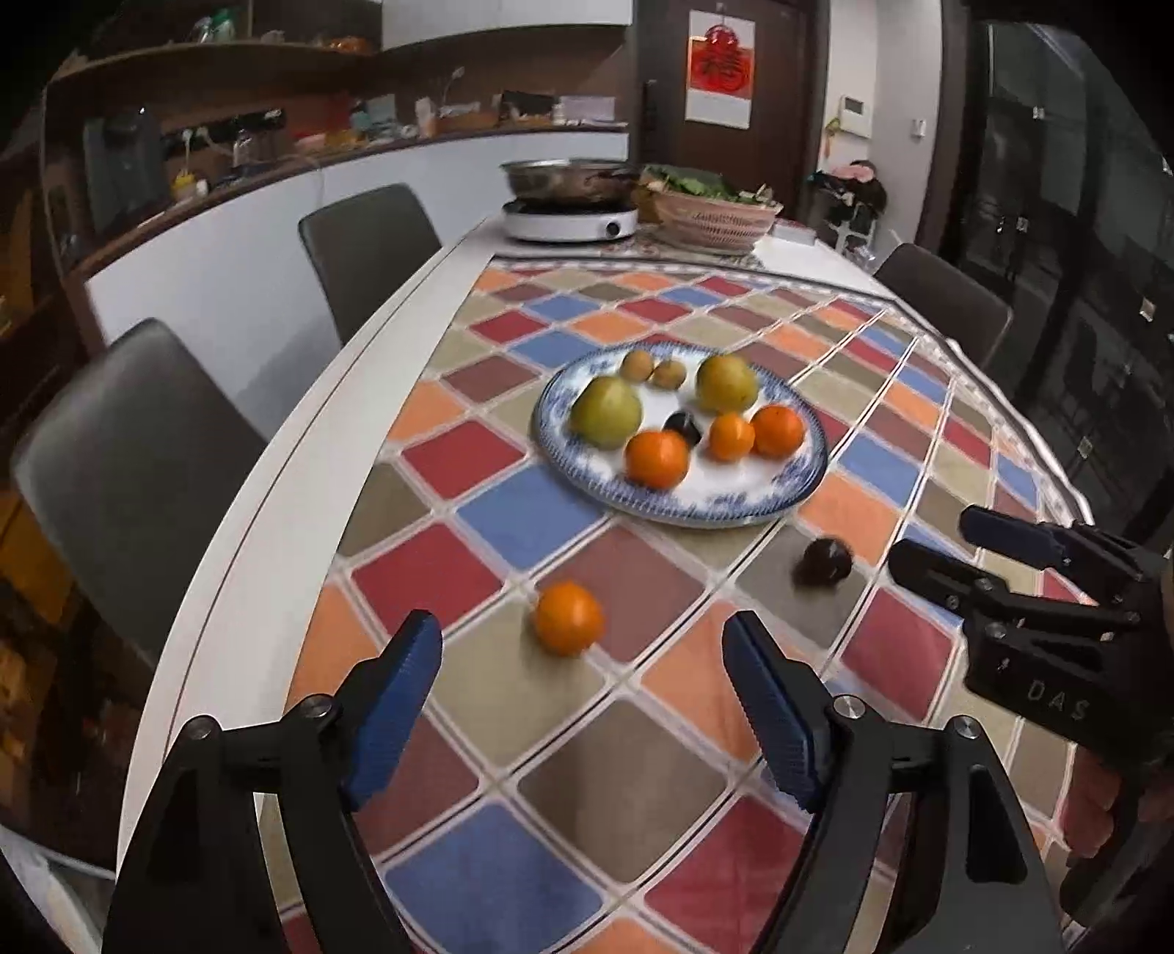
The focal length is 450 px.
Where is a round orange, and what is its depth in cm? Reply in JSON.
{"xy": [654, 455], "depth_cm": 26.0}
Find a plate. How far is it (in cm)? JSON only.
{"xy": [756, 488], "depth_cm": 27.7}
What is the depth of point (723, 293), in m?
0.542
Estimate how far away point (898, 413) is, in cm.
36.3
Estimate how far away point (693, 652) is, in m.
0.210
